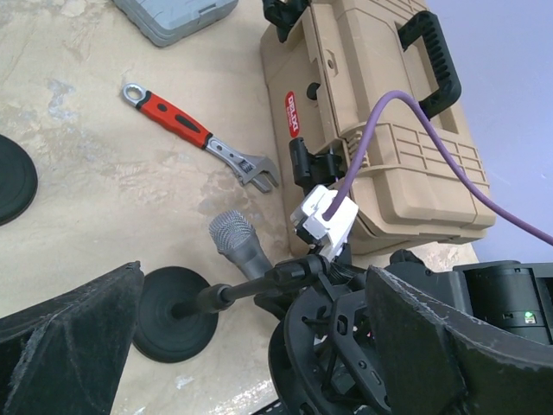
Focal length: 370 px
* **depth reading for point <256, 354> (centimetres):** 47.8
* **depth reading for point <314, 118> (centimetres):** 51.2
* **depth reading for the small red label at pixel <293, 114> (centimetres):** 56.4
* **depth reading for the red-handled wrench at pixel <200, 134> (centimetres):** 53.2
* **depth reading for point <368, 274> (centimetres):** 14.0
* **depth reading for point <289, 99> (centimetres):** 58.0
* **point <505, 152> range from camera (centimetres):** 77.8
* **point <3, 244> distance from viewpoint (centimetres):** 37.3
